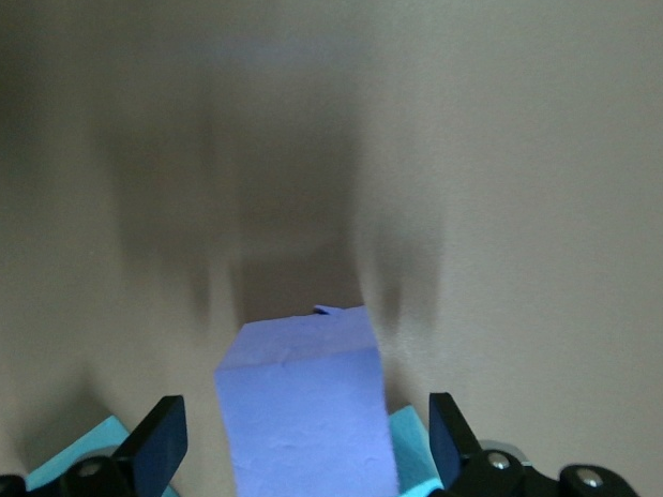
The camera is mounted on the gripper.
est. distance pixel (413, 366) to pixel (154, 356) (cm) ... 13.0
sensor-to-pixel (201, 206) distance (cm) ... 19.9
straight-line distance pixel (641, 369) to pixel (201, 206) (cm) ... 23.3
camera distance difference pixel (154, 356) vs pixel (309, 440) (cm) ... 5.4
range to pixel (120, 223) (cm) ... 20.0
